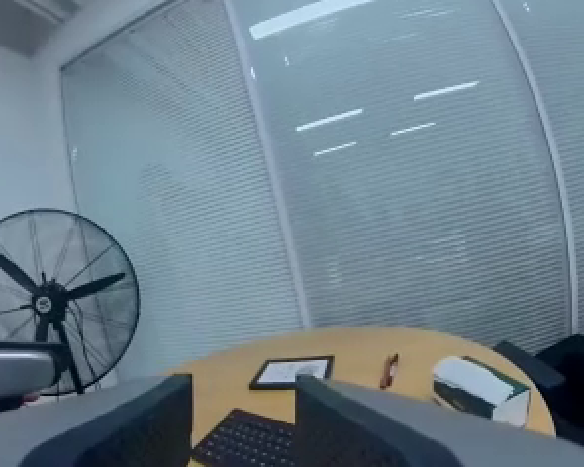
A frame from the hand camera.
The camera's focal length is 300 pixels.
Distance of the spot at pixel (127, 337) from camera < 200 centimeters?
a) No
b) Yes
b)
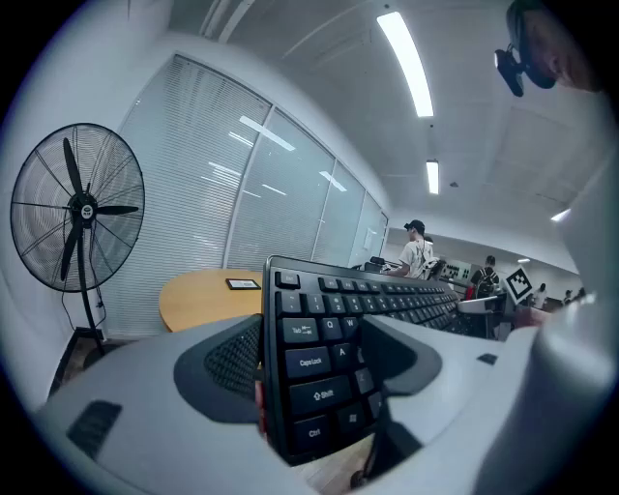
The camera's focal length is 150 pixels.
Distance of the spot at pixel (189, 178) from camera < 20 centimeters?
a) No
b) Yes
a)
